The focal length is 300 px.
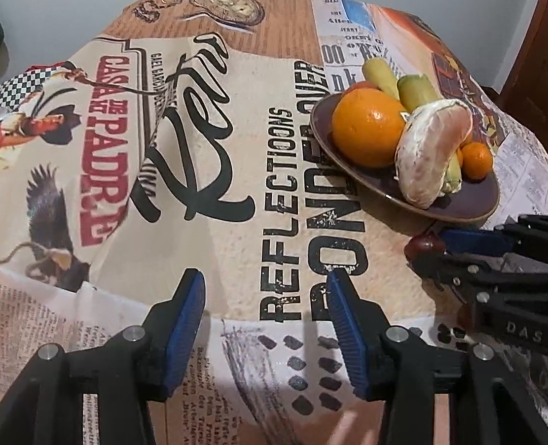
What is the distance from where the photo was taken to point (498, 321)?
0.10m

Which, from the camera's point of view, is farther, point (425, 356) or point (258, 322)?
point (258, 322)

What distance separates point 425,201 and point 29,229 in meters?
0.28

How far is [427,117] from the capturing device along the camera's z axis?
0.18 metres

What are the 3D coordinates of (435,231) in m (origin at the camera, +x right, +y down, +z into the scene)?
(0.124, 0.009, 0.210)

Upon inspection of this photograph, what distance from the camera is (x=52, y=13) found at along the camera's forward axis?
0.76 m

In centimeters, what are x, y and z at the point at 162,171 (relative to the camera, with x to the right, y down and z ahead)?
(-7.6, -3.4, 19.4)

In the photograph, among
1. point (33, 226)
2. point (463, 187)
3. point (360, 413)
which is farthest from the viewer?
point (463, 187)

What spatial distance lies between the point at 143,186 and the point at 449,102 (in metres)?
0.23

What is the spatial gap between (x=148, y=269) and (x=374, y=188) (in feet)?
0.49

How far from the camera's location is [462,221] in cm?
18.9

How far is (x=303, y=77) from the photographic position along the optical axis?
32.8 centimetres

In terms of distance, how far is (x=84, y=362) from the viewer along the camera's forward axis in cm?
6.3

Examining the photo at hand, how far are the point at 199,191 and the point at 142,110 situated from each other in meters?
0.12

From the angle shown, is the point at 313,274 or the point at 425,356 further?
the point at 313,274

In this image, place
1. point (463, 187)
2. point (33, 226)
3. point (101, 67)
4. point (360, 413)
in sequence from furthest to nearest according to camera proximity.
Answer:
point (101, 67) > point (463, 187) > point (33, 226) > point (360, 413)

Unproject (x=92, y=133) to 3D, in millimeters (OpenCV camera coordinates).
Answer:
(-151, -71, 211)

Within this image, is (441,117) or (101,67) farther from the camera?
(101,67)

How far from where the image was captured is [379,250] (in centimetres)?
19.8

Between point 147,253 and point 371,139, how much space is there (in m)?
0.17

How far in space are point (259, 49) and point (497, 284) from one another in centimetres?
37.9

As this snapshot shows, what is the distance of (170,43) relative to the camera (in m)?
0.32

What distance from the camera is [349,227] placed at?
0.20 metres
